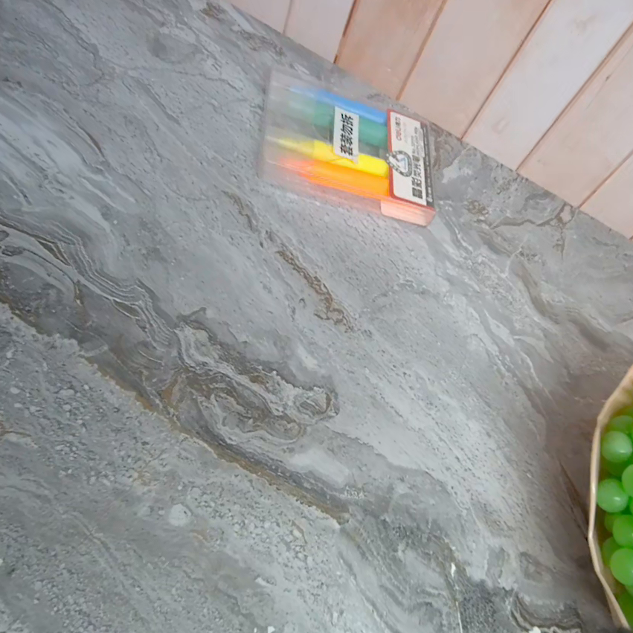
[INFO] the highlighter pack at pixel x=345, y=150 tip-to-tip length: 13 cm
[INFO] the highlighter pack at pixel x=345, y=150 distance from lens: 37 cm
